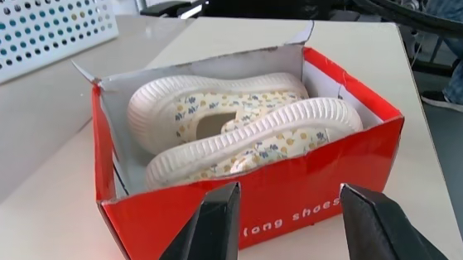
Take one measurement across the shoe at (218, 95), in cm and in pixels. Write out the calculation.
Physical size ≈ 13.5 cm
Opposite edges: (129, 126), (286, 73)
Size in pixels = √((286 − 129)² + (126 − 73)²) = 166 px
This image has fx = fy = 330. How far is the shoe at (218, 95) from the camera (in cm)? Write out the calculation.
Distance = focal length × physical size ÷ size in pixels = 330 × 13.5 ÷ 166 = 26.8 cm
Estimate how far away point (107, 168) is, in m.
0.197
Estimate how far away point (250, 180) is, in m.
0.180
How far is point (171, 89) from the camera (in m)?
0.254
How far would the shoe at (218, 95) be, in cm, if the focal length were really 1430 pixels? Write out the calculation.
Distance = focal length × physical size ÷ size in pixels = 1430 × 13.5 ÷ 166 = 116.3 cm
